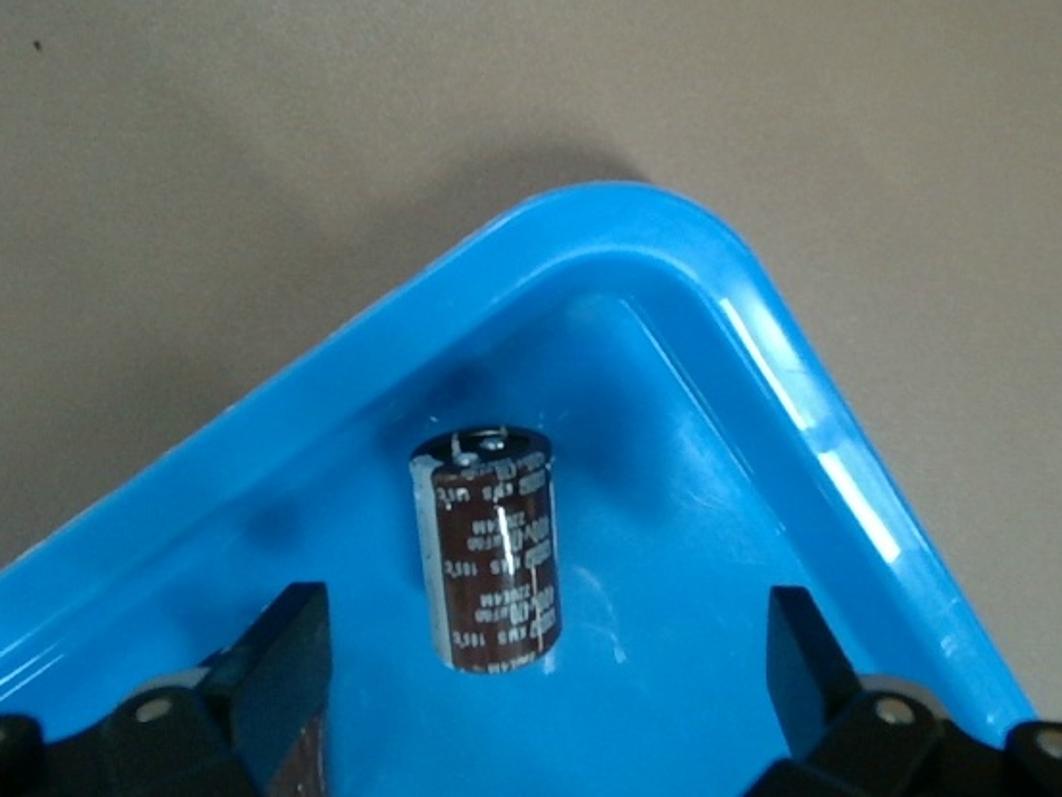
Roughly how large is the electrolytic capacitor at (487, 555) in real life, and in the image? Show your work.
Actual span ≈ 5.2 cm
Edges: (479, 428), (495, 673)
Span in the image = √((495 − 479)² + (673 − 428)²) = 246 px
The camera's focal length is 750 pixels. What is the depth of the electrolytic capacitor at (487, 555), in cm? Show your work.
Depth = focal length × actual span ÷ span in the image = 750 × 5.2 ÷ 246 = 15.9 cm
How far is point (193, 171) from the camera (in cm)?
15.8
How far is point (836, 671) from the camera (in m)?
0.117
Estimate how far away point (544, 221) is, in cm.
13.9
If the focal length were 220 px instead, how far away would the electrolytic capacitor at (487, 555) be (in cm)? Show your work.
Depth = focal length × actual span ÷ span in the image = 220 × 5.2 ÷ 246 = 4.7 cm
